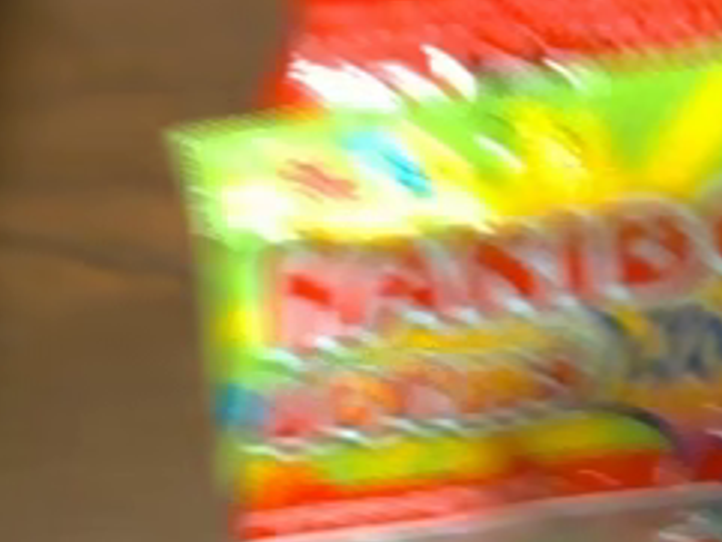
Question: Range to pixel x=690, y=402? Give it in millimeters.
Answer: 161 mm.

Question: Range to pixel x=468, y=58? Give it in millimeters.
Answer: 195 mm.

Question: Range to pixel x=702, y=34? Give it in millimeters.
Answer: 187 mm.

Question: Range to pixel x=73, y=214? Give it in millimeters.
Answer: 238 mm.

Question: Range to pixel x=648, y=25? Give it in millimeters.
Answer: 190 mm.

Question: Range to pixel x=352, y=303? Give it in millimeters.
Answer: 186 mm.

